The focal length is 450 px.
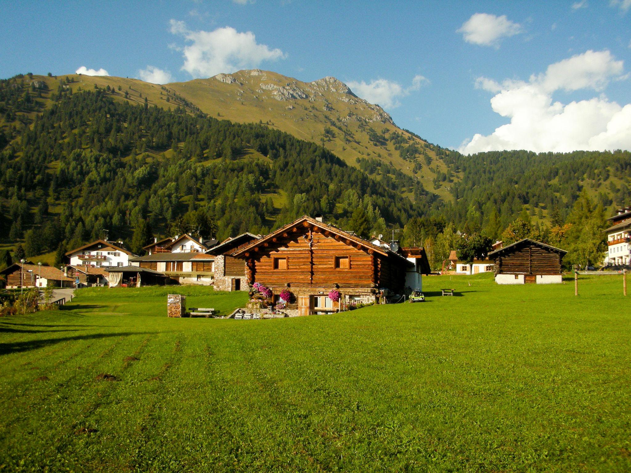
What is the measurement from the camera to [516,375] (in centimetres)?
1213

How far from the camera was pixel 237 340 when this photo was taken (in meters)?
18.5

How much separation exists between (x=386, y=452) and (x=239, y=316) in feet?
95.7

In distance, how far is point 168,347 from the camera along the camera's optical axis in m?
17.0

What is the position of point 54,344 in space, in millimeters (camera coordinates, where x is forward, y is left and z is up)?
(18000, 10432, -4309)

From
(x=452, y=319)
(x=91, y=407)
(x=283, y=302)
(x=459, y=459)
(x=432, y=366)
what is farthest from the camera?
(x=283, y=302)

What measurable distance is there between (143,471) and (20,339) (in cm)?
1545

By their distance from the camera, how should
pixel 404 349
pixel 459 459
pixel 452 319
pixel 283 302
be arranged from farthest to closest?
1. pixel 283 302
2. pixel 452 319
3. pixel 404 349
4. pixel 459 459

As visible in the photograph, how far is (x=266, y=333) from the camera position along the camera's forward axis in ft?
66.9

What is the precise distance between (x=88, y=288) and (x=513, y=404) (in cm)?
7852

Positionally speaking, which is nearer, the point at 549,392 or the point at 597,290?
the point at 549,392

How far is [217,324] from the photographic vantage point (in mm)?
27312

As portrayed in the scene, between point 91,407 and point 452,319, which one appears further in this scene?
point 452,319

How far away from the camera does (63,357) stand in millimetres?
15055

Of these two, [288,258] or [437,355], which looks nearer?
[437,355]

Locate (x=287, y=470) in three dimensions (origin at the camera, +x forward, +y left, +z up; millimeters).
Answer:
(7469, 457, -3880)

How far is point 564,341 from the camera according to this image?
16.5 metres

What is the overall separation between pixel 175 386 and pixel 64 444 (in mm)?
3580

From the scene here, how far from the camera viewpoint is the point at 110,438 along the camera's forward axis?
8.46 meters

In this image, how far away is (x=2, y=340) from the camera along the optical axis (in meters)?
18.9

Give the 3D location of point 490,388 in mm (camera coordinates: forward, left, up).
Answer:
(11094, -4308, -3732)

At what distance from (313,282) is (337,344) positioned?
2160 centimetres

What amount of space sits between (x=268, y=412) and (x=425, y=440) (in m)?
3.32
